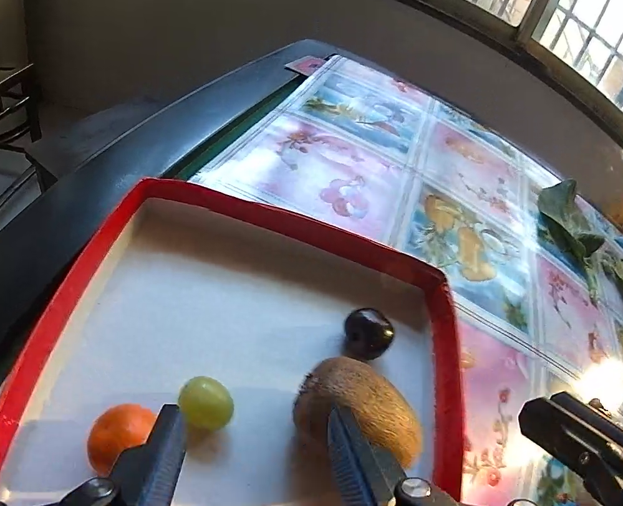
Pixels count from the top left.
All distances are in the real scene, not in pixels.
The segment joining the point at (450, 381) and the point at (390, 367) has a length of 4cm.
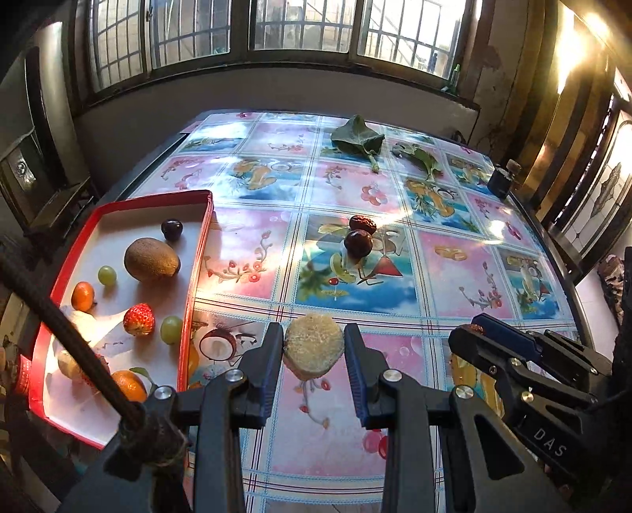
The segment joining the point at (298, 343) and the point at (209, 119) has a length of 60cm.
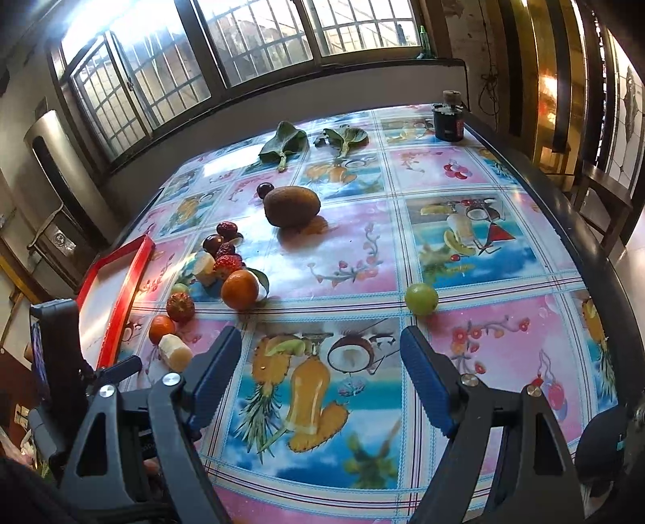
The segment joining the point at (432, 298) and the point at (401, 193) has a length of 16cm.
